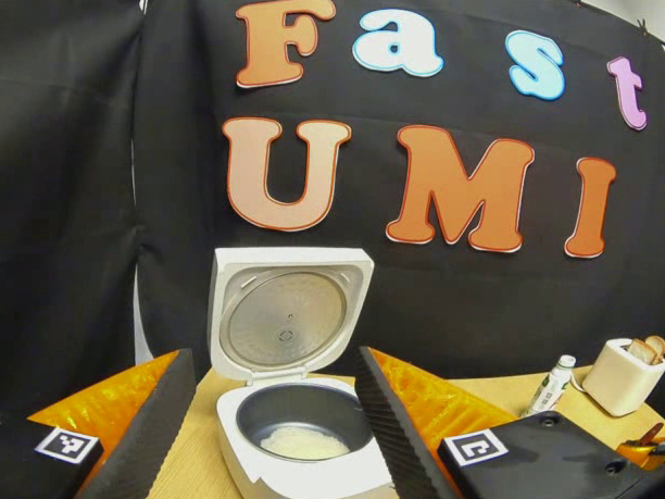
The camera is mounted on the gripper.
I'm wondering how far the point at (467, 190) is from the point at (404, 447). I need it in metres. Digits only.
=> 0.823
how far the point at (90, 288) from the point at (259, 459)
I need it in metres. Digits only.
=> 0.674
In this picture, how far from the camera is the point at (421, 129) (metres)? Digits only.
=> 0.795
